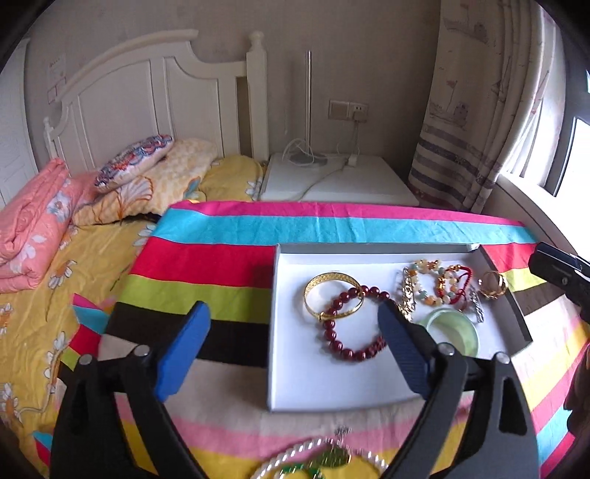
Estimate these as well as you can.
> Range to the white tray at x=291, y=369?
About 17.0cm.
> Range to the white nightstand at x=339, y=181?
About 74.7cm.
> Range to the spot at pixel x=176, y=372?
About 6.5cm.
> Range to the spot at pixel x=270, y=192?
About 68.3cm.
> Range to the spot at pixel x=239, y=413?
About 14.1cm.
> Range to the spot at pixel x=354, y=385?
About 15.8cm.
